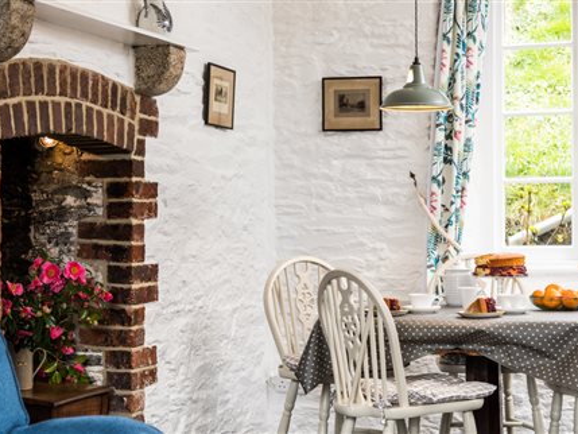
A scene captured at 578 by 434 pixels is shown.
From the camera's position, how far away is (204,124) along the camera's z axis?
5.36 m

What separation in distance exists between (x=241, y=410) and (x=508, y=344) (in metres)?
2.02

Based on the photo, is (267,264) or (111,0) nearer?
(111,0)

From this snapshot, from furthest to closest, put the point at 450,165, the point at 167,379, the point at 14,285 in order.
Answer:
the point at 450,165
the point at 167,379
the point at 14,285

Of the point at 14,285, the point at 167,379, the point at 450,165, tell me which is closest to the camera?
the point at 14,285

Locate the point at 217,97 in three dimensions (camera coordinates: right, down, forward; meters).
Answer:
(-0.36, -0.60, 5.48)

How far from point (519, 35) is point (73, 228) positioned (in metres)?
2.82

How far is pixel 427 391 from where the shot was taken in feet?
13.8

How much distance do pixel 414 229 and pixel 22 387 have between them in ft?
8.37

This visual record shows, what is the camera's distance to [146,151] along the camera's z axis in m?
4.78

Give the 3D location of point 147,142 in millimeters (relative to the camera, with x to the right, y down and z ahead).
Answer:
(-623, -329, 4786)

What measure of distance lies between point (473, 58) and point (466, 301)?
5.47 ft

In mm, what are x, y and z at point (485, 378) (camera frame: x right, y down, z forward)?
(820, 672, 4562)

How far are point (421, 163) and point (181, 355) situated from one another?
1805mm

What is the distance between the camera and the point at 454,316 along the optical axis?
14.7 feet

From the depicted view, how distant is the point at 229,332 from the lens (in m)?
5.68

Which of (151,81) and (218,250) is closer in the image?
(151,81)

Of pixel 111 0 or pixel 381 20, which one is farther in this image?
pixel 381 20

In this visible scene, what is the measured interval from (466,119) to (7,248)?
2548 millimetres

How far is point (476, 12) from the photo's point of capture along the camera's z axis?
587 centimetres

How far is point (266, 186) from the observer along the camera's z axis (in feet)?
20.2

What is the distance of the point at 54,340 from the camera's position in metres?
4.46

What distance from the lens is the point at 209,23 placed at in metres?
5.42
